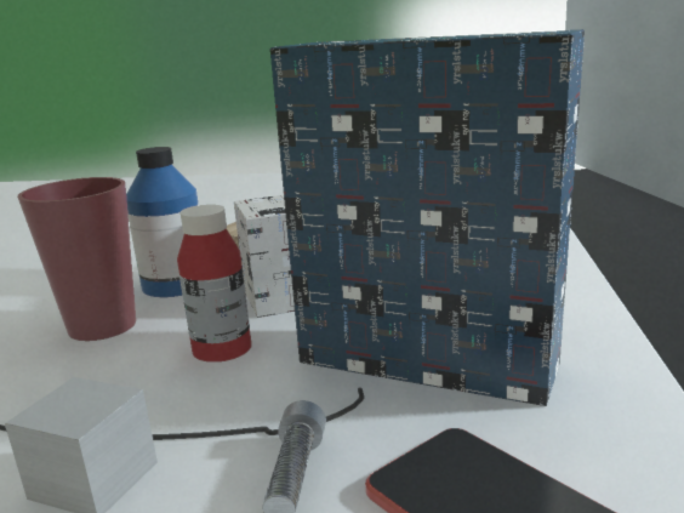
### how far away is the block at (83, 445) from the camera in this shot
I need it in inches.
about 11.9 in

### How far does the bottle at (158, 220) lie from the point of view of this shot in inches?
about 22.1 in

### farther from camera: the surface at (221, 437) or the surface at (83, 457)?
the surface at (221, 437)

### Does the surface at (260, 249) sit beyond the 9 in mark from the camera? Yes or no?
yes

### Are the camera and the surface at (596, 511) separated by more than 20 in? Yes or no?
no

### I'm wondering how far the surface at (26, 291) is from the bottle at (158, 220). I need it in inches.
about 6.6 in

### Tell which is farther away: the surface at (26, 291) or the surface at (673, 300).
the surface at (673, 300)

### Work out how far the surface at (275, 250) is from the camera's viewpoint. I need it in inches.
about 20.4 in

